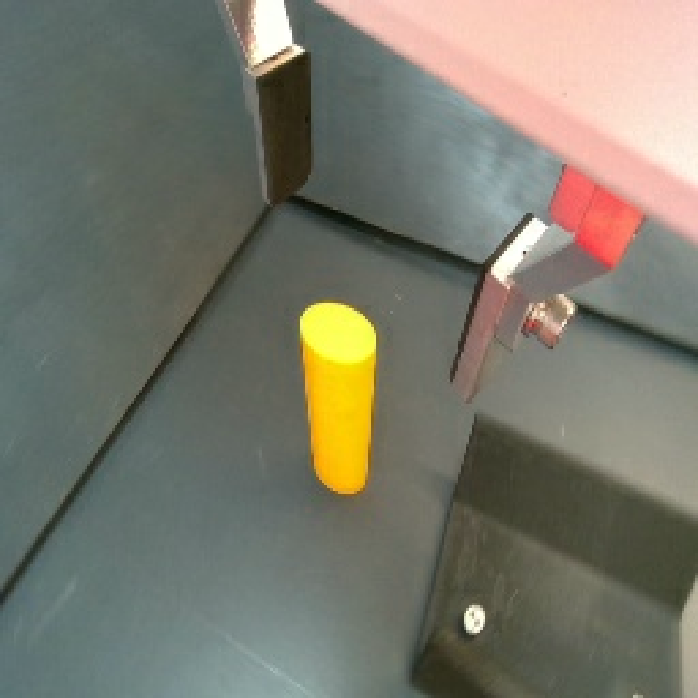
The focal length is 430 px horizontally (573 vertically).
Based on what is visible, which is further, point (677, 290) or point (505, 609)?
point (677, 290)

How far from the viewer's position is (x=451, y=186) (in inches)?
13.21

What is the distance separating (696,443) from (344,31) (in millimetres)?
342

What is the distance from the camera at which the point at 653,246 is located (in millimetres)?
294

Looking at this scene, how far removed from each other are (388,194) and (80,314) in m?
0.234

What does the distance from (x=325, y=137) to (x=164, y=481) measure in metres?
0.243

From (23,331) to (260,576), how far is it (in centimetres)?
17.2

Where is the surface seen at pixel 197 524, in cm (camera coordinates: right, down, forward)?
(-8.4, 7.6, 25.0)

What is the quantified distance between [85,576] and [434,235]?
293 mm

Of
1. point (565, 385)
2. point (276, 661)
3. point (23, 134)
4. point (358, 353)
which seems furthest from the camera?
point (565, 385)

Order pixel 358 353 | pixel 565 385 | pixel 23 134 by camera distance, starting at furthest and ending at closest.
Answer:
pixel 565 385 > pixel 23 134 > pixel 358 353

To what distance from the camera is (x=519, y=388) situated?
291mm

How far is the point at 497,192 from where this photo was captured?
32.5 centimetres

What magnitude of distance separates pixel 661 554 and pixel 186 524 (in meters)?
0.256

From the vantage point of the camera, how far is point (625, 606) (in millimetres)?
219

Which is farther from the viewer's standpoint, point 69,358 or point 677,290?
point 677,290

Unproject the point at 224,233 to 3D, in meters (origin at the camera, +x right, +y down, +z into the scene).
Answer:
(-0.092, -0.071, 0.340)

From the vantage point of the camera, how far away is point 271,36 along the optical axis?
0.133 meters

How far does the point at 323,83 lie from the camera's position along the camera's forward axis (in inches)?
14.31

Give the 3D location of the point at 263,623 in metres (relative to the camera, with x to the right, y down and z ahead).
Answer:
(-0.041, 0.108, 0.225)

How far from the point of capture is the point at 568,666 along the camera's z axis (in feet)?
0.677

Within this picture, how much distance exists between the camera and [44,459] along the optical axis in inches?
9.66

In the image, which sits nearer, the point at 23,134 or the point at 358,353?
the point at 358,353
